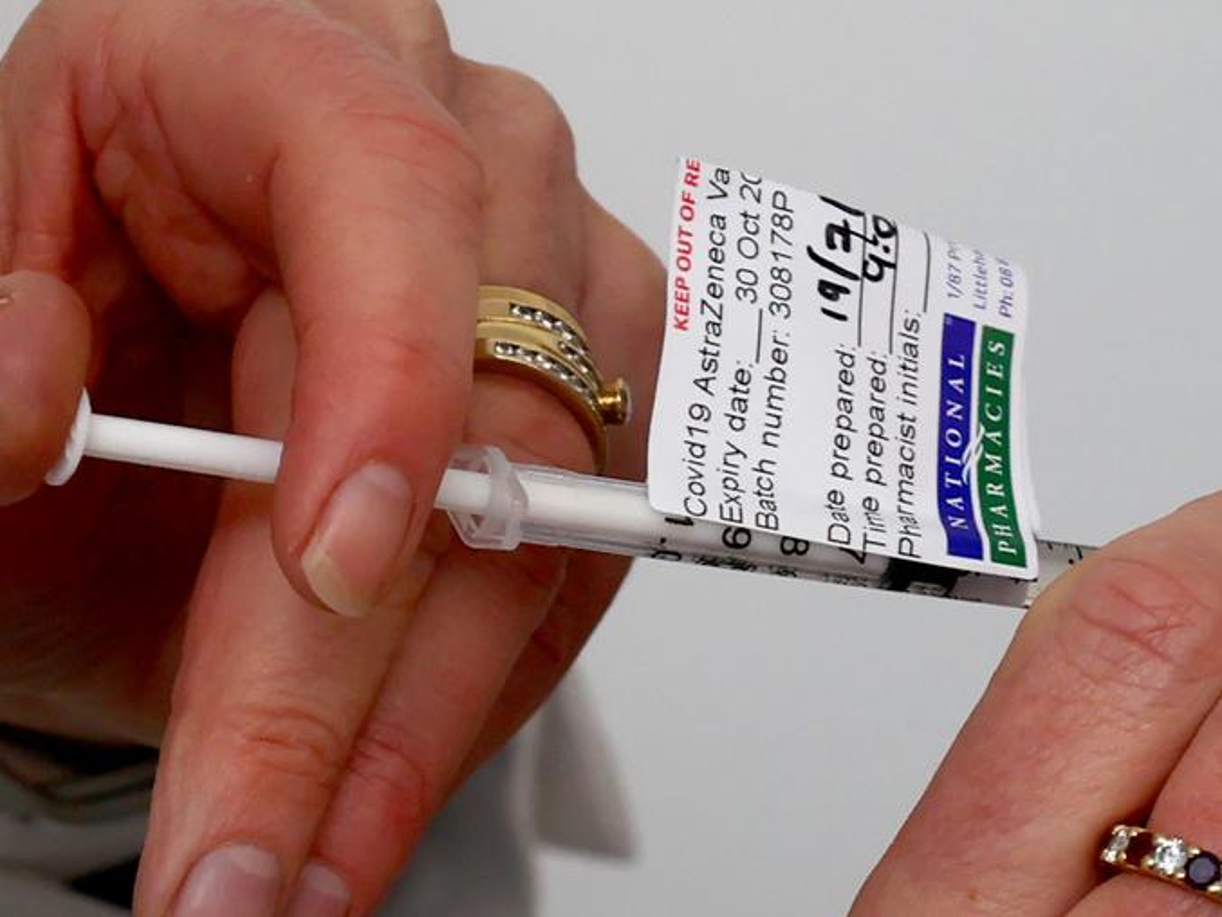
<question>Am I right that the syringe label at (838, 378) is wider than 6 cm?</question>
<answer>No</answer>
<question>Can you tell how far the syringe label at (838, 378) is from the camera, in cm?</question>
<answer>About 28.9 cm</answer>
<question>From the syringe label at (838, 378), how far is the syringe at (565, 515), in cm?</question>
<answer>About 3.0 cm</answer>
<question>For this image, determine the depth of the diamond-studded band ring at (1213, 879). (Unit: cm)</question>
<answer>About 26.1 cm</answer>
